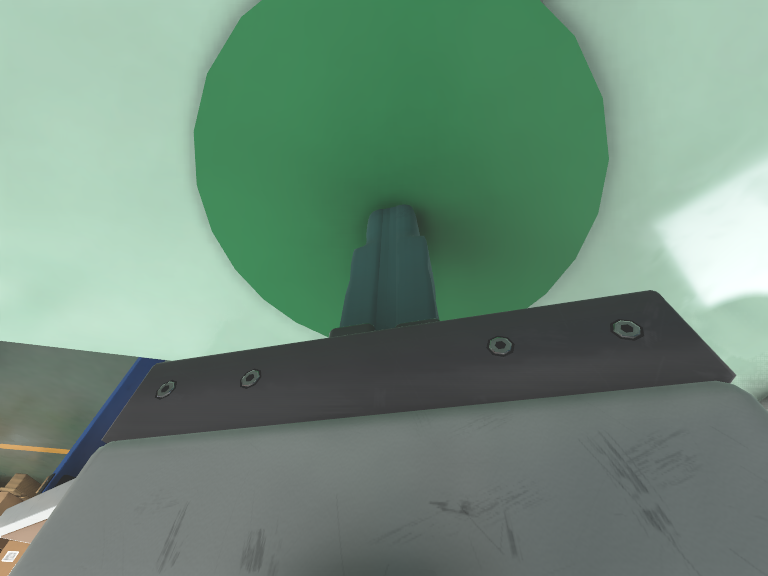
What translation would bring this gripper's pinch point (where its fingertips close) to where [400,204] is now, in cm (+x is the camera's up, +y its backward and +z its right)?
(0.8, 0.6, 0.2)

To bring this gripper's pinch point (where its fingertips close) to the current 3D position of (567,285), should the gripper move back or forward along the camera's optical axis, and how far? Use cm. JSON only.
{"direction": "forward", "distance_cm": 3.3}

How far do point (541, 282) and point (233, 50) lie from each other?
16.3 centimetres

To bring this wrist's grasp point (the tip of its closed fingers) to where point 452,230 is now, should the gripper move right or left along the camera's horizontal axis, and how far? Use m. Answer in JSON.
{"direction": "right", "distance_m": 0.027}

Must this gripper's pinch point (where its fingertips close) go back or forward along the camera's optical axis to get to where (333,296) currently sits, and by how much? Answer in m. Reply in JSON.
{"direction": "forward", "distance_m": 0.030}

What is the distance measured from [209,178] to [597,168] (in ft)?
0.530

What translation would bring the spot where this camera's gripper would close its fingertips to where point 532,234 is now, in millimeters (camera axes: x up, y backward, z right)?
(-4, 2, 63)

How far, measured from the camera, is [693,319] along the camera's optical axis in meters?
0.198

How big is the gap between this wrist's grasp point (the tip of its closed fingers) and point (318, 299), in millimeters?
64

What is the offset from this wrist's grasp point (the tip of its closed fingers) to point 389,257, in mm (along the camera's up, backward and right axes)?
(-18, 37, -3)

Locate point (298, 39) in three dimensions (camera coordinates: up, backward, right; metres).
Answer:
(0.084, -0.109, -0.029)

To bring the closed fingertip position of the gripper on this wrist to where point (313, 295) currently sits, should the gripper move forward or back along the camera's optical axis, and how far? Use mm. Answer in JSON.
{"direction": "forward", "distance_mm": 31}

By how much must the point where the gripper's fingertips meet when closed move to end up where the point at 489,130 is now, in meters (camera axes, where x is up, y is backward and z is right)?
(0.031, 0.027, 0.035)

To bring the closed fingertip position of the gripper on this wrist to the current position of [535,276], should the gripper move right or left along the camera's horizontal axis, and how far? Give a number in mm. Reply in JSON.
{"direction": "right", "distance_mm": 71}

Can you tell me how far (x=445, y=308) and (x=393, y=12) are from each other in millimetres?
129

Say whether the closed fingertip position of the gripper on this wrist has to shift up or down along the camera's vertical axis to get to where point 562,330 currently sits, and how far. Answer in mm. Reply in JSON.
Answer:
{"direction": "down", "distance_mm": 36}

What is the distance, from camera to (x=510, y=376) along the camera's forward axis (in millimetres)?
54

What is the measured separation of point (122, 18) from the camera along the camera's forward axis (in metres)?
0.111

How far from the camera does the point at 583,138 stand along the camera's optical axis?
0.122 metres

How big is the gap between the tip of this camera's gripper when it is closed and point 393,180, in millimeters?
21
